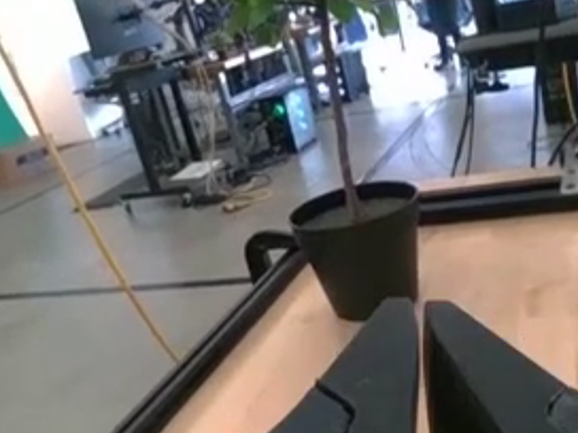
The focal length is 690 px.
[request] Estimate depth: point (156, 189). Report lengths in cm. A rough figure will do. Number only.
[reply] 507
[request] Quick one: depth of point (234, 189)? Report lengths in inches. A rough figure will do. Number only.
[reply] 194
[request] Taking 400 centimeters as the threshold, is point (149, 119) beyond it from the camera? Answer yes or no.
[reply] yes
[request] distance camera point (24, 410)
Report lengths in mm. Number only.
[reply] 2661
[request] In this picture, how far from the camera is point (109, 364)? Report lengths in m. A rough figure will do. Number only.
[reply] 2.84
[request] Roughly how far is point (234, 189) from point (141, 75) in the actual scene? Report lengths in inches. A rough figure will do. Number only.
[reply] 40
